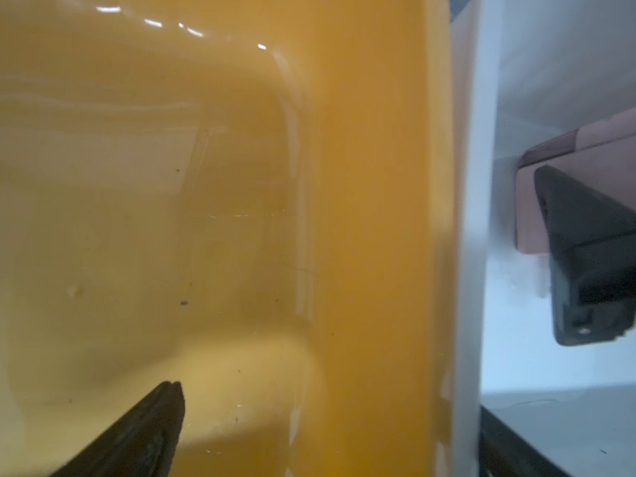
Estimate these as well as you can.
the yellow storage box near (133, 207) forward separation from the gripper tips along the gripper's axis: 0.040 metres
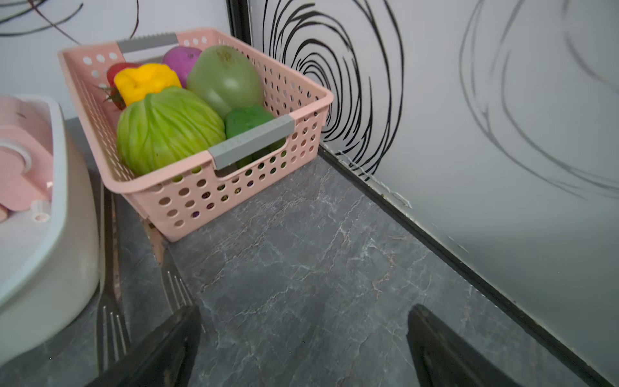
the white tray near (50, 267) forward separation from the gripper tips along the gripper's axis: 0.029 metres
